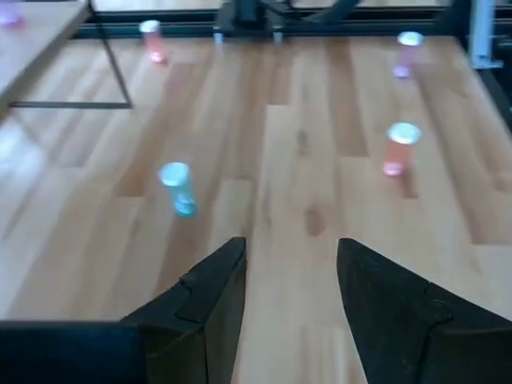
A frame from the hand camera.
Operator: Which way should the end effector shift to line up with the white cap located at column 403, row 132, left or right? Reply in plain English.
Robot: For alignment with the white cap located at column 403, row 132, the direction of travel is right.
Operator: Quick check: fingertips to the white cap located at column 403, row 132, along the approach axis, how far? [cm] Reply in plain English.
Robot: The remaining forward travel before the fingers are even with the white cap located at column 403, row 132 is 26.6 centimeters.
